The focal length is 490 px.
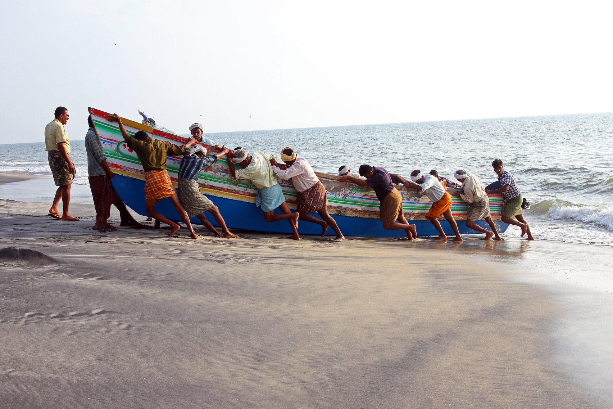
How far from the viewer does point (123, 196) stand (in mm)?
6383

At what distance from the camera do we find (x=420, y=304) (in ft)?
12.2

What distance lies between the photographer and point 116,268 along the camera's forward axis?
398 cm

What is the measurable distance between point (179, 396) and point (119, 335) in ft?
2.40

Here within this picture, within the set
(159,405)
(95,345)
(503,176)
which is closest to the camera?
(159,405)

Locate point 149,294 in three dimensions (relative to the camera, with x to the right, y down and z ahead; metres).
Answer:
(-1.10, 0.63, 3.45)

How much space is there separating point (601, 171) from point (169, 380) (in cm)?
1815

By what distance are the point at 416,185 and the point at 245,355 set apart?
5.80m

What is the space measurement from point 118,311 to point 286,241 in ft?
11.8

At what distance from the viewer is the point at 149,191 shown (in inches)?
234

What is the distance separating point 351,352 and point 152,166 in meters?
3.99

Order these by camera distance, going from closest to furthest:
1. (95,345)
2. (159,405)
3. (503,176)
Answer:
(159,405), (95,345), (503,176)

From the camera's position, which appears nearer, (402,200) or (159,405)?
(159,405)

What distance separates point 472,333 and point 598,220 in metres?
8.53

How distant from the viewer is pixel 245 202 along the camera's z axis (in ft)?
22.4

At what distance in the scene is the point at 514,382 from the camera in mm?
2563

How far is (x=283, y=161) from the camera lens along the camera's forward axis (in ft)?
22.5

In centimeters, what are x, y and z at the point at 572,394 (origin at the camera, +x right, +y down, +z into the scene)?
(134, 96, 249)

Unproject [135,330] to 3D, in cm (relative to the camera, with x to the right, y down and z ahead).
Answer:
(-98, 72, 281)

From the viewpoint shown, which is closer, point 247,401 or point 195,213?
point 247,401

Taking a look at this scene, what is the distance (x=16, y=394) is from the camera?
206cm

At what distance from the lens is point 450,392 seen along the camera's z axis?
94.9 inches

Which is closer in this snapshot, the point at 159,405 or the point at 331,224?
the point at 159,405
